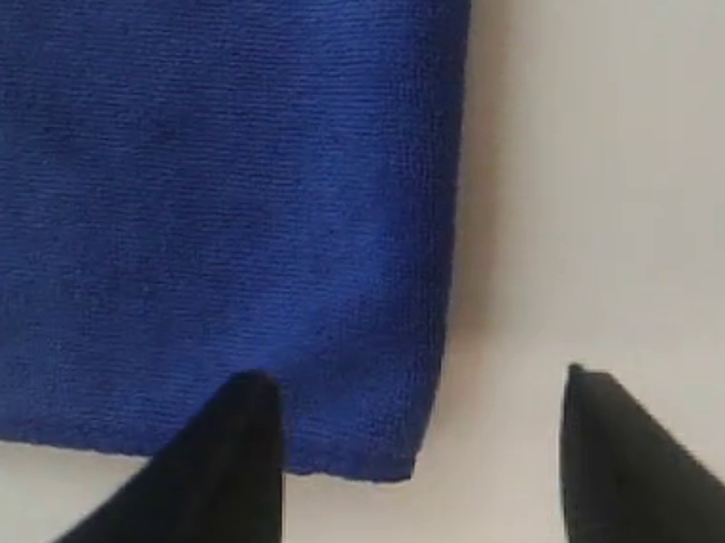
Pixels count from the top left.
**Question:** How far does the towel located at (129, 82) lie from the point of view of this shot?
**Answer:** 18.4 centimeters.

**Question:** To aim at the towel located at (129, 82), where should the TCP go, across and up or down?
**Answer:** 5.7 centimeters to the left, then 2.7 centimeters up.

